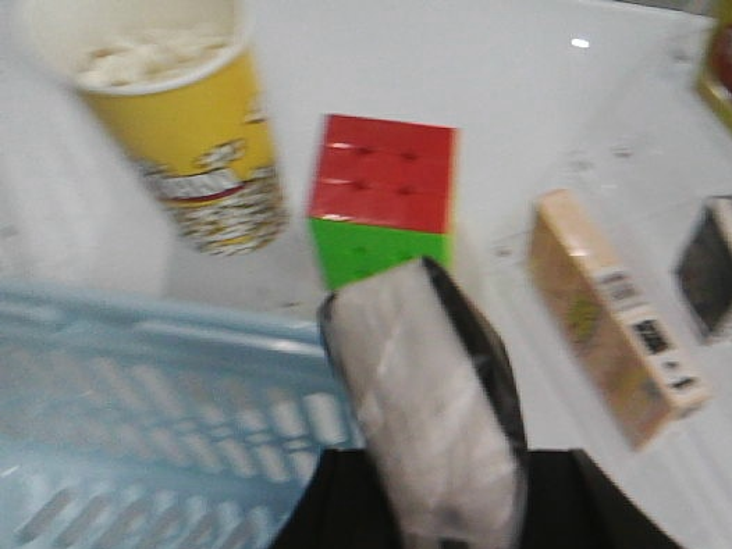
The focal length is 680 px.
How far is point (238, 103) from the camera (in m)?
0.39
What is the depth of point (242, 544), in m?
0.40
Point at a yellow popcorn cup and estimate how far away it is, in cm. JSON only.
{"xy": [173, 125], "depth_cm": 36.8}
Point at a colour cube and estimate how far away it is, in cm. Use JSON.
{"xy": [383, 196], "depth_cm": 30.4}
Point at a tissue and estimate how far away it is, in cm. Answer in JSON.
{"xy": [418, 402], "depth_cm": 9.4}
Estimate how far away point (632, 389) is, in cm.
40.7
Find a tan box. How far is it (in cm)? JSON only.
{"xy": [619, 335], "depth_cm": 39.7}
